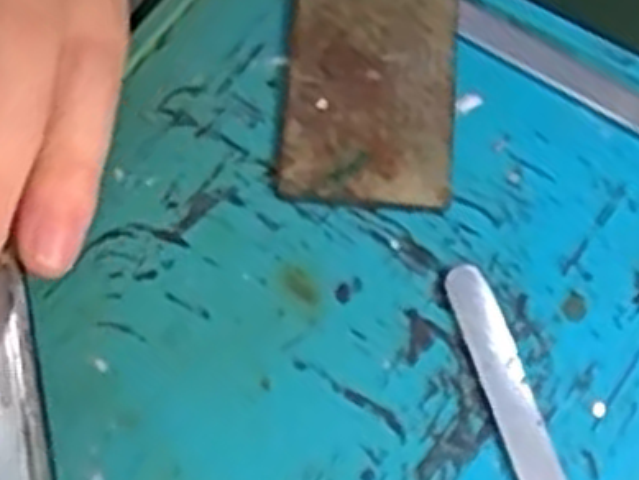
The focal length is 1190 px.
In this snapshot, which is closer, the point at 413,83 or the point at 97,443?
the point at 97,443

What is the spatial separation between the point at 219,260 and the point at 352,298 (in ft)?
0.094

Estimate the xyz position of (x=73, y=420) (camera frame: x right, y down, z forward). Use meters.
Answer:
(-0.047, 0.035, 0.229)

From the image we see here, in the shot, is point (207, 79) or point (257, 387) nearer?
point (257, 387)

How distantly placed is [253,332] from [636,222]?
3.37 inches

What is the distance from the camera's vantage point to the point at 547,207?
255 millimetres

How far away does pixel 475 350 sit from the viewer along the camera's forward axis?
23.8cm

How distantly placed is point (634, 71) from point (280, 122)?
8.2 centimetres

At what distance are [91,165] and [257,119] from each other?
0.042 m

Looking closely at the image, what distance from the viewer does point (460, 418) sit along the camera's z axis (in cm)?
23.2

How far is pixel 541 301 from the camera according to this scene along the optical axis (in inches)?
9.63

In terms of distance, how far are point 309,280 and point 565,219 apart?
0.057 m

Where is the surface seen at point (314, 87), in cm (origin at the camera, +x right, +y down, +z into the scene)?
(-0.1, -3.3, 26.4)

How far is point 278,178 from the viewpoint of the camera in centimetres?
25.4

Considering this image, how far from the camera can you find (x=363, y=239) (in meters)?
0.250

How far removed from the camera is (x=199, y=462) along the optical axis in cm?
22.6

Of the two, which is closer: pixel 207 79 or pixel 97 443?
pixel 97 443

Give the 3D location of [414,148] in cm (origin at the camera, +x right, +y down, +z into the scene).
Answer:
(2.1, -2.0, 25.6)

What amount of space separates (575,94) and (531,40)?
0.017 m

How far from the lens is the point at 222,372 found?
0.236m

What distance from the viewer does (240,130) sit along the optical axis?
0.261 metres
